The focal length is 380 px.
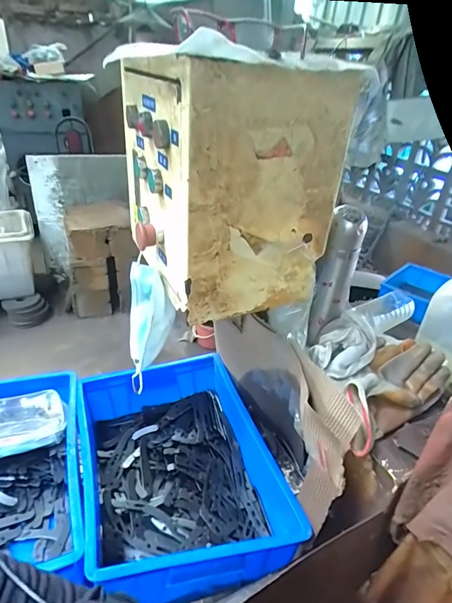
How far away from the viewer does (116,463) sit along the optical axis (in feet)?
2.360

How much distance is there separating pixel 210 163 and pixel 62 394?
623 mm

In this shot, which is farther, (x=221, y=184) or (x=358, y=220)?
(x=358, y=220)

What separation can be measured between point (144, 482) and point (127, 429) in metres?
0.130

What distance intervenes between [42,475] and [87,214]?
170.8 cm

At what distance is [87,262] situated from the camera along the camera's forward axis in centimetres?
206.2

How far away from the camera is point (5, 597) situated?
0.262m

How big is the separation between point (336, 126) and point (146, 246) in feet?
0.900

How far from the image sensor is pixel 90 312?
2222 mm

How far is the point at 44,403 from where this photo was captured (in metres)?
0.773

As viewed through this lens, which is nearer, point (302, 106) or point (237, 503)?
point (302, 106)

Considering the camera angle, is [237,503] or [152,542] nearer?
[152,542]

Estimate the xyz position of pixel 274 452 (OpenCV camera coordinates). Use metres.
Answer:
(0.091, 0.284, 0.726)

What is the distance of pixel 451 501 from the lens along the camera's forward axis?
0.384 meters

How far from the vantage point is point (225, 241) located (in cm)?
44.8

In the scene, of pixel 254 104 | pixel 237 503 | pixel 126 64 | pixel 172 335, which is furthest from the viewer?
pixel 172 335

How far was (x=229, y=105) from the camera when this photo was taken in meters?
0.378

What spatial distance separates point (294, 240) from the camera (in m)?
0.493

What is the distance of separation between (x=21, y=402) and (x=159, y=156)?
576 millimetres

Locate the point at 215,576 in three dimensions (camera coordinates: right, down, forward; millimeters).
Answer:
(-14, 367, 513)

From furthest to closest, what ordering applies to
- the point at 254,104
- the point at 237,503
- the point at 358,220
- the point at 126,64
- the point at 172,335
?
the point at 172,335 → the point at 237,503 → the point at 358,220 → the point at 126,64 → the point at 254,104

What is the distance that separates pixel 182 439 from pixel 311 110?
0.613 meters

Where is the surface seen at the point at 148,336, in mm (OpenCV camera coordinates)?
(-111, 50, 550)
